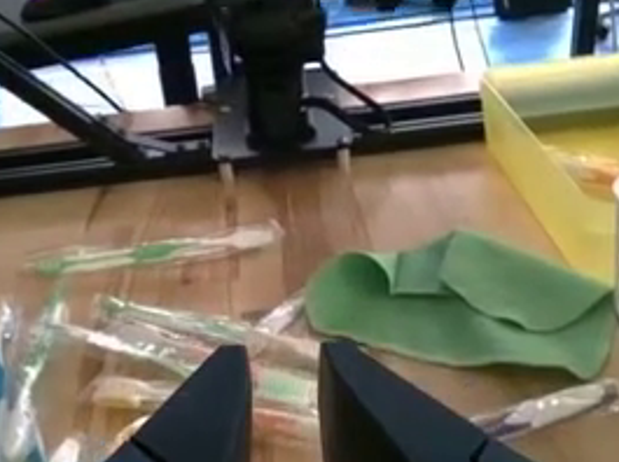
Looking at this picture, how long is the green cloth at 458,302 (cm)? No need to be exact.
roughly 18 cm
